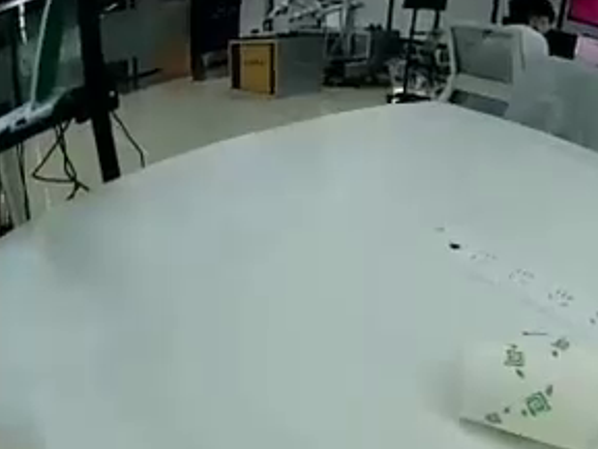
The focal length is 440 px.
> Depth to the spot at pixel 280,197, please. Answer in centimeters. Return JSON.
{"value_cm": 53}
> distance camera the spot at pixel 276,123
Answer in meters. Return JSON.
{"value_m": 4.04}
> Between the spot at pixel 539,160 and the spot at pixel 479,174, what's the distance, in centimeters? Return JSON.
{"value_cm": 18}
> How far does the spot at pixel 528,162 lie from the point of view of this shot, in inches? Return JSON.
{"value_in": 26}
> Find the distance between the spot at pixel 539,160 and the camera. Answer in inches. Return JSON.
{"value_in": 27}
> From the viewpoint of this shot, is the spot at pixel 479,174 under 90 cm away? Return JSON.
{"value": true}
